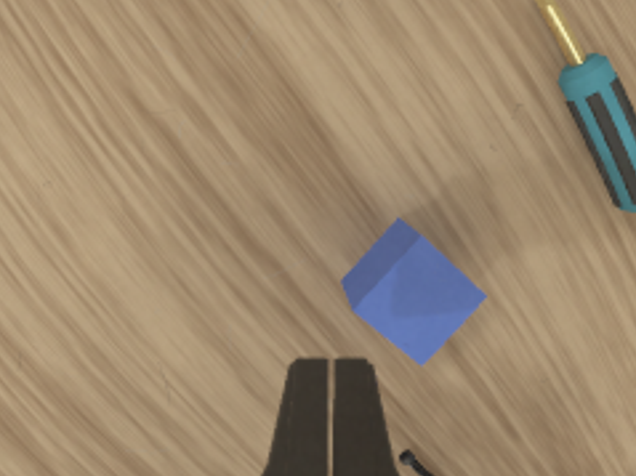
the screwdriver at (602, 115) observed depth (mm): 156
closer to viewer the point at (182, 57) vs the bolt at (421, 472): point at (182, 57)
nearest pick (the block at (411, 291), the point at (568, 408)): block at (411, 291)
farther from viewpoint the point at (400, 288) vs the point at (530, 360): point at (530, 360)
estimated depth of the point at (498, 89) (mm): 172
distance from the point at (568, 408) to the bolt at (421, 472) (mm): 70
